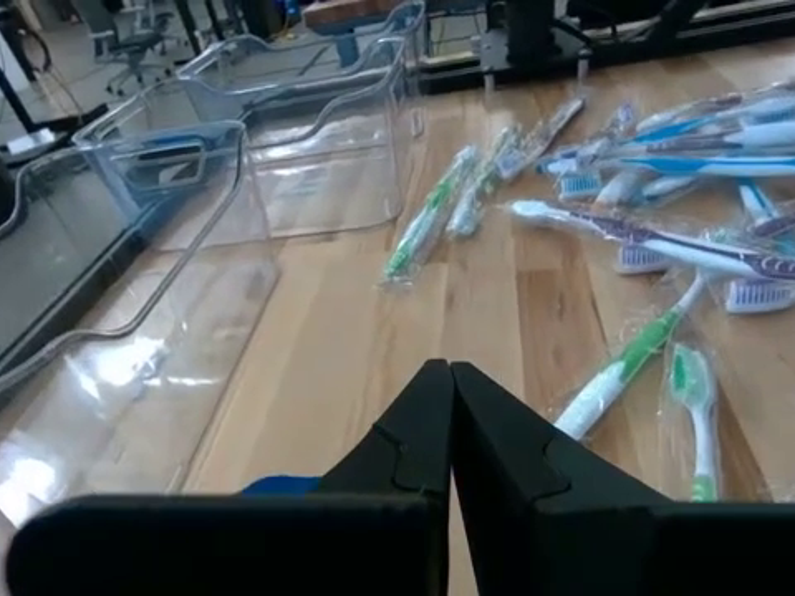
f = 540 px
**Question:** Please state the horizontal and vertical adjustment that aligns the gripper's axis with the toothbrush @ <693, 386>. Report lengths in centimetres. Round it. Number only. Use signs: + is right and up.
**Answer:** (12, -6)

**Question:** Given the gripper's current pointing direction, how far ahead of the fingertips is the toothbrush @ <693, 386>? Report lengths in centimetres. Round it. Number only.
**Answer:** 11

